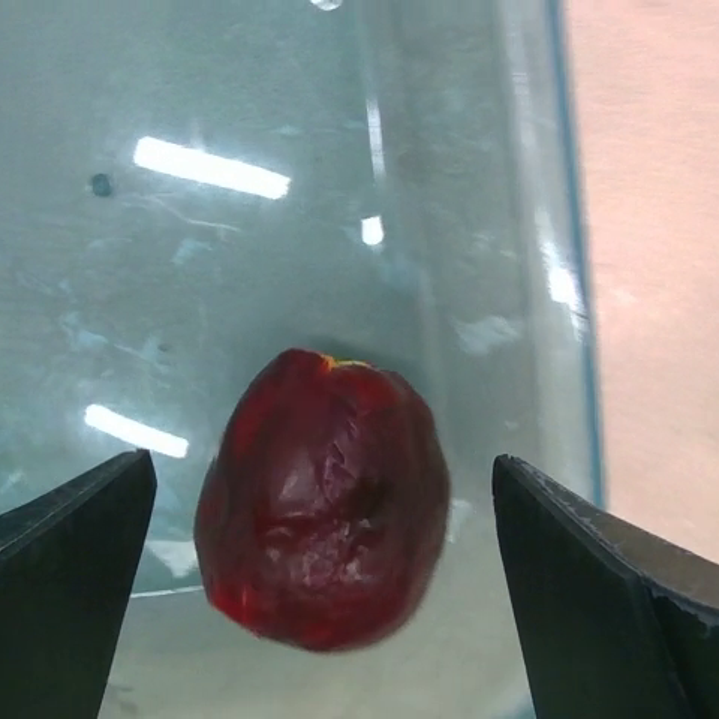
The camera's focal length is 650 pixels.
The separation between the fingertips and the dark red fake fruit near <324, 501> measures 1 in.
